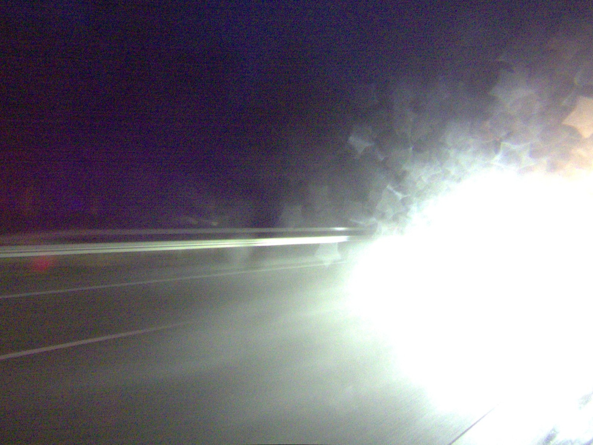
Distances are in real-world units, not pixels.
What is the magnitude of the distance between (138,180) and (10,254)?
2725cm

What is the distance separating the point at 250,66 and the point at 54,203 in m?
25.0

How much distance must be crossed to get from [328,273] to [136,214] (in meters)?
23.7

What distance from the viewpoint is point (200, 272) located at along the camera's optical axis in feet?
33.4

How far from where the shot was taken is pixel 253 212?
3857 centimetres

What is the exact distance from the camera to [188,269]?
1069 centimetres

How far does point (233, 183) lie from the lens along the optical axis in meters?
29.0

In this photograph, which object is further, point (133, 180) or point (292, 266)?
point (133, 180)

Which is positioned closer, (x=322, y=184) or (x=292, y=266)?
(x=292, y=266)

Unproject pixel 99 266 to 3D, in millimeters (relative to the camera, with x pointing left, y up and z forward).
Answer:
(6109, -1300, 11255)

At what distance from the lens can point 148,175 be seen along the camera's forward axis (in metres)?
31.7

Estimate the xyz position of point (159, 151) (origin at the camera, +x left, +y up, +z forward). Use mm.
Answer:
(10278, 5104, 27216)

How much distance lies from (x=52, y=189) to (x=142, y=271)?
49.1 feet

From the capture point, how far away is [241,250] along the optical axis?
15.0 meters

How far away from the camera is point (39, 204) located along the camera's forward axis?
20937 millimetres

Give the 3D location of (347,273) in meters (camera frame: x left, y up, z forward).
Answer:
(-1.44, -1.38, 10.44)

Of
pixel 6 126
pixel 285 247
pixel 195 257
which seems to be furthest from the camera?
pixel 6 126

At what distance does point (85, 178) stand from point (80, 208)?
6.21 m

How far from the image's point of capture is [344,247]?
19.1m

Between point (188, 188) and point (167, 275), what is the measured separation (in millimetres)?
21725

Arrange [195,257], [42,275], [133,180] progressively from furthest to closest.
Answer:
[133,180], [195,257], [42,275]

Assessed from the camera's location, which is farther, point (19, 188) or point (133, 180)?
point (133, 180)

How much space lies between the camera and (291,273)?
10291 millimetres
